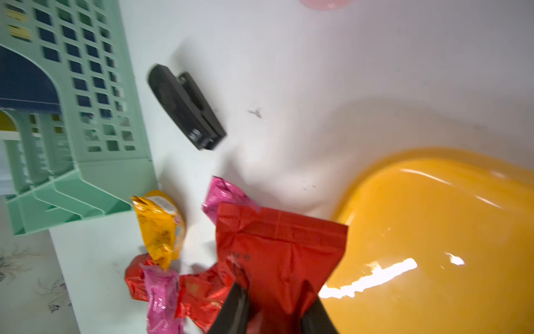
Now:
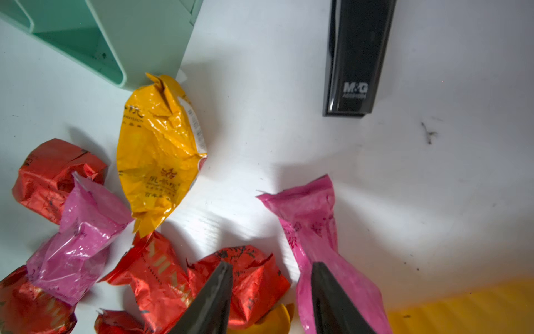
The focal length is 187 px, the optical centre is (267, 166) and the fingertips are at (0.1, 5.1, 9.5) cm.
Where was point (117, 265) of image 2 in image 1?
[177, 304]
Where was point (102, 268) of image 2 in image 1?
[172, 309]
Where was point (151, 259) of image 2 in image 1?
[188, 289]
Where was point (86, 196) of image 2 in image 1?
[148, 273]
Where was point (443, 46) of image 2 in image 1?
[232, 73]
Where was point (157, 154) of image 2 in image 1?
[157, 228]
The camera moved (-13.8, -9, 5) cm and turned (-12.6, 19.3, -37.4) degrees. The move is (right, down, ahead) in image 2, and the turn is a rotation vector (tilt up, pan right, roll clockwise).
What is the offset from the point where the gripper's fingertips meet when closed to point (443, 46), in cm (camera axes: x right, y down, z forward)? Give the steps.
Same point in image 1: (232, 73)
Lens distortion: small
With the camera's turn undone = (232, 73) rotated by (12.6, -19.3, 37.4) degrees = (252, -18)
Disparity in x = 252 - 443 = -191 px
Pixels from centre = 252 - 267 = -15 px
Depth = (focal length * move right - pixels from centre * move ahead) / disparity = (187 * (-13.8) - (-15) * 5) / (-191) = (-2580.6 - (-75)) / (-191) = -2505.6 / (-191) = 13.1 cm
Right of the camera ≈ 12.3 cm
Down from the camera ≈ -7.9 cm
From the fingertips = (right, down, depth) - fingertips = (12.3, -7.9, 13.1) - (0.1, 5.1, 9.5) = (12.2, -13.0, 3.6) cm
Is that point where the fingertips would close? no
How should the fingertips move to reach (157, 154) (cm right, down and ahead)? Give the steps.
Same point in image 1: (157, 228)
Lens distortion: small
With the camera's turn undone = (157, 228) rotated by (12.6, -19.3, 37.4) degrees = (43, 71)
Disparity in x = 43 - 157 = -114 px
Pixels from centre = 43 - 267 = -224 px
Depth = (focal length * move right - pixels from centre * move ahead) / disparity = (187 * (-13.8) - (-224) * 5) / (-114) = (-2580.6 - (-1120)) / (-114) = -1460.6 / (-114) = 12.8 cm
Right of the camera = (x - centre x) * depth / focal length = (157 - 267) * 12.8 / 187 = -7.5 cm
Down from the camera = (y - centre y) * depth / focal length = (154 - 166) * 12.8 / 187 = -0.8 cm
From the fingertips = (right, down, depth) - fingertips = (-7.5, -0.8, 12.8) - (0.1, 5.1, 9.5) = (-7.6, -5.9, 3.3) cm
Is that point where the fingertips would close? no
